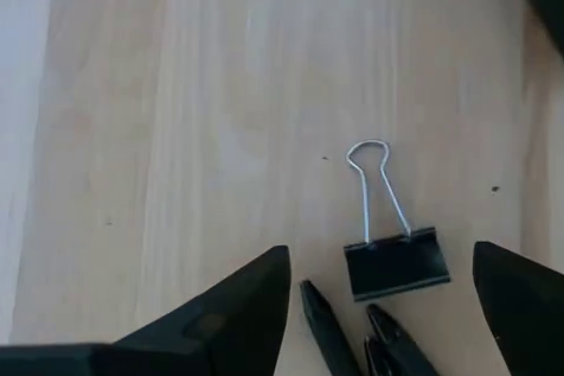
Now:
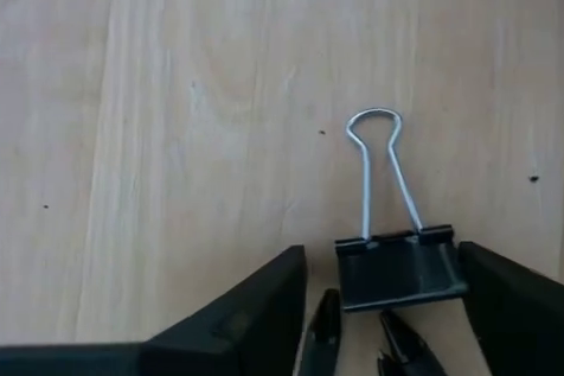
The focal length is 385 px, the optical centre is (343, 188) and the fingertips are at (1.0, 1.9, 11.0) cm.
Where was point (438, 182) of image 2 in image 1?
[420, 194]
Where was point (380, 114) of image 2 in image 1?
[373, 145]
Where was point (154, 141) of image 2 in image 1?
[194, 170]
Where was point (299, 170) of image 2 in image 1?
[308, 188]
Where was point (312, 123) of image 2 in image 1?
[317, 152]
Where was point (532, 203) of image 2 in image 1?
[496, 207]
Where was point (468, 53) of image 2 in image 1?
[439, 94]
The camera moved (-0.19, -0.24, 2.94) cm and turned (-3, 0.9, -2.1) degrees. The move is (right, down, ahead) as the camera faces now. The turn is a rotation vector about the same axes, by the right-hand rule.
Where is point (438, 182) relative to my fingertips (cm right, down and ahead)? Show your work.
In image 1: (420, 194)
Lens distortion: small
Corrected for the turn = (420, 194) rotated by (3, -0.9, 2.1) degrees = (414, 177)
Disparity in x = 414 - 438 = -24 px
Pixels from centre = 414 - 343 = 71 px
Depth = (focal length * move right - pixels from centre * move ahead) / disparity = (385 * (-0.19) - 71 * 2.94) / (-24) = (-73.15 - 208.74) / (-24) = -281.89 / (-24) = 11.7 cm
Right of the camera = (x - centre x) * depth / focal length = (438 - 343) * 11.7 / 385 = 2.9 cm
Down from the camera = (y - centre y) * depth / focal length = (182 - 188) * 11.7 / 385 = -0.2 cm
From the fingertips = (right, down, depth) - fingertips = (2.9, -0.2, 11.7) - (1.0, 1.9, 11.0) = (1.9, -2.1, 0.7) cm
Is that point where the fingertips would close? no
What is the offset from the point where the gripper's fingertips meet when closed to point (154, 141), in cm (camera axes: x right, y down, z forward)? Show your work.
In image 1: (194, 170)
Lens distortion: small
Corrected for the turn = (194, 170) rotated by (3, -0.9, 2.1) degrees = (187, 144)
Disparity in x = 187 - 154 = 33 px
Pixels from centre = 187 - 343 = -156 px
Depth = (focal length * move right - pixels from centre * move ahead) / disparity = (385 * (-0.19) - (-156) * 2.94) / 33 = (-73.15 - (-458.64)) / 33 = 385.49 / 33 = 11.7 cm
Right of the camera = (x - centre x) * depth / focal length = (154 - 343) * 11.7 / 385 = -5.7 cm
Down from the camera = (y - centre y) * depth / focal length = (141 - 188) * 11.7 / 385 = -1.4 cm
From the fingertips = (right, down, depth) - fingertips = (-5.7, -1.4, 11.7) - (1.0, 1.9, 11.0) = (-6.7, -3.3, 0.7) cm
Is that point where the fingertips would close? no
